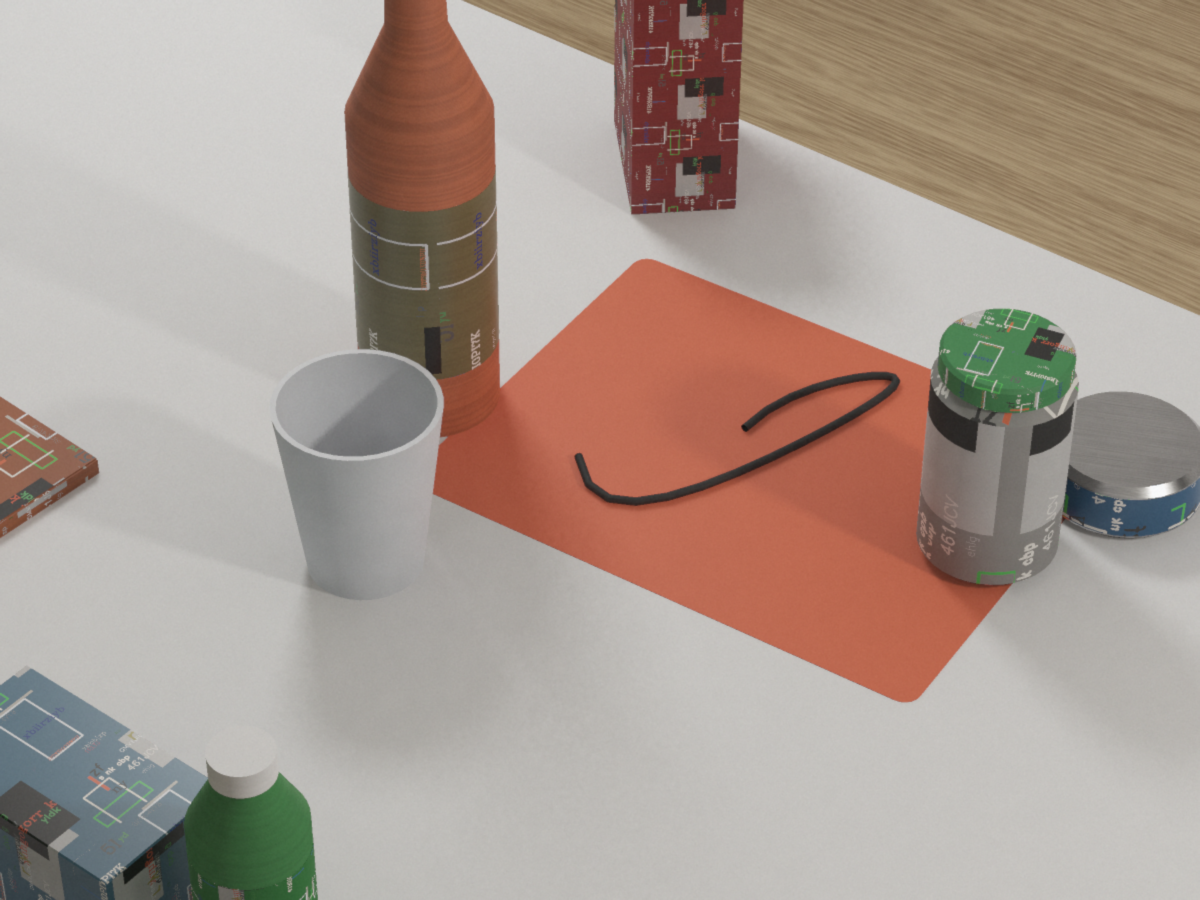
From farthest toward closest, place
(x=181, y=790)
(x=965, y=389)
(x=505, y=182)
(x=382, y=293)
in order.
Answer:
(x=505, y=182)
(x=382, y=293)
(x=965, y=389)
(x=181, y=790)

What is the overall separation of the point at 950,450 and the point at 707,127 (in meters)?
0.333

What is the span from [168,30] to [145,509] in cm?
45.2

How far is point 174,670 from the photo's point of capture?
1594 mm

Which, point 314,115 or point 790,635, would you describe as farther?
point 314,115

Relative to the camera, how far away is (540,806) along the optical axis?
5.007 ft

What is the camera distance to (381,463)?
1.561m

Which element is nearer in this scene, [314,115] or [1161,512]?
[1161,512]

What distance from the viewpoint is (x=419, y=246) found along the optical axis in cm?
164.5

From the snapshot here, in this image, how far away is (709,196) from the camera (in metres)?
1.878

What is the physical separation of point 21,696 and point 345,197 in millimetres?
494

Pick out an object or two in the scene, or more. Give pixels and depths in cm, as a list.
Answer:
- can (1132,466): 166.0 cm
- bottle (249,825): 136.2 cm

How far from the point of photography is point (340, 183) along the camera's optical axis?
190.4 centimetres

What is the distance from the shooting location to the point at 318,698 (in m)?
1.580

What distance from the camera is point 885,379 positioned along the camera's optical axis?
176.5 centimetres

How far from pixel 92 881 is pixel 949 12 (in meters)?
2.137

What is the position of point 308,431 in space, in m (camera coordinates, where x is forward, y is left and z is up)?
(1.628, 0.147, 0.009)

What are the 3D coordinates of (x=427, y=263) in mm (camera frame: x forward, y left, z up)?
(1652, 88, 95)
